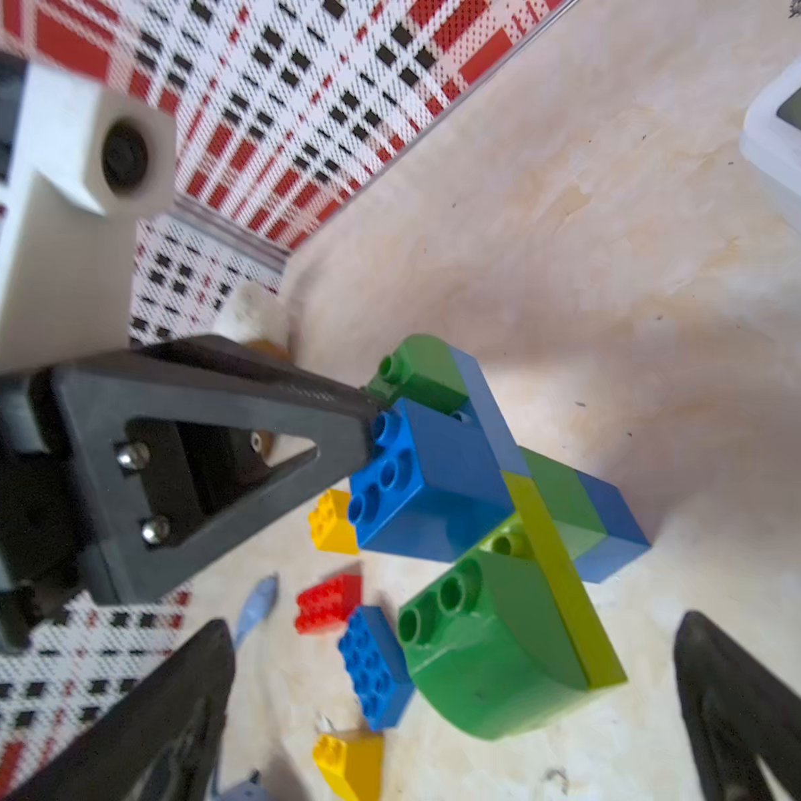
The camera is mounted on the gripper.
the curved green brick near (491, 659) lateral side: right
